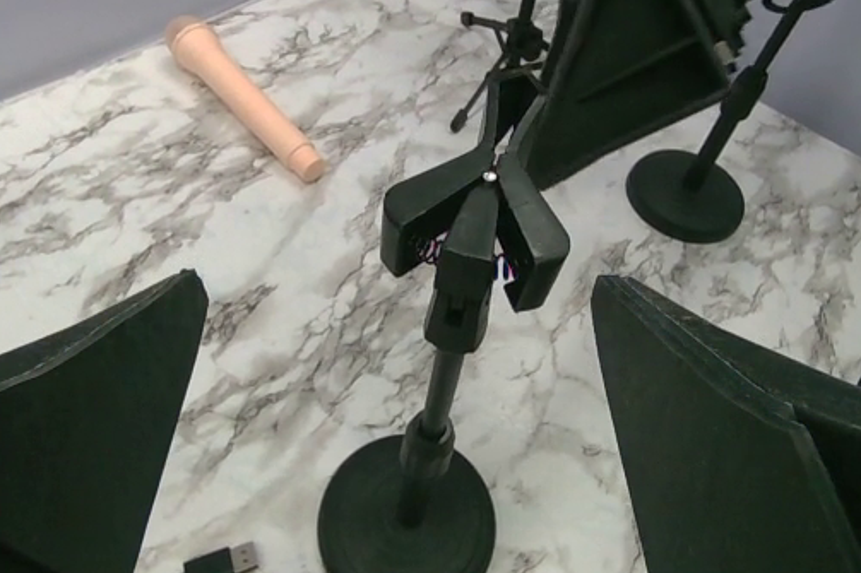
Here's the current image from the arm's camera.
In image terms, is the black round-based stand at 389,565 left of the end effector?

Yes

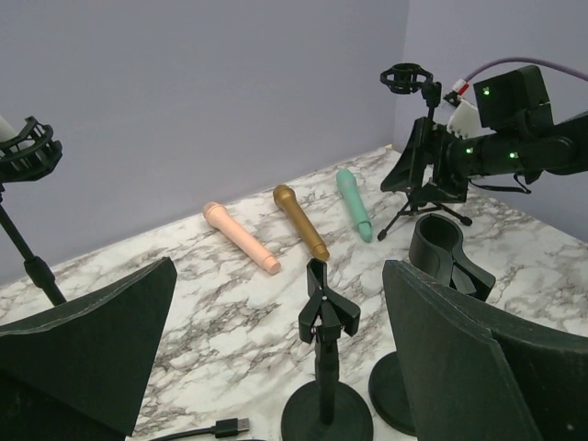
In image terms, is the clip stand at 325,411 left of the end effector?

No

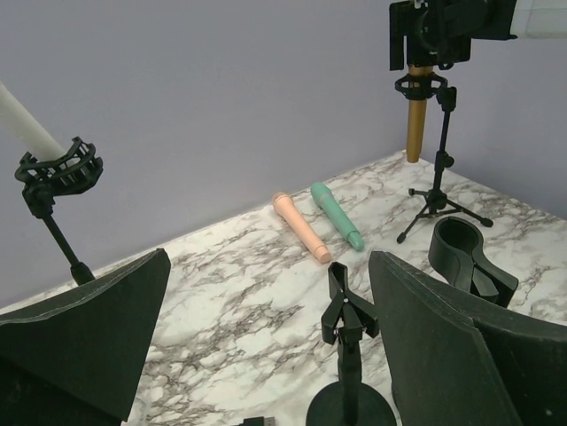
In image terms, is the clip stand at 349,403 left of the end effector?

No

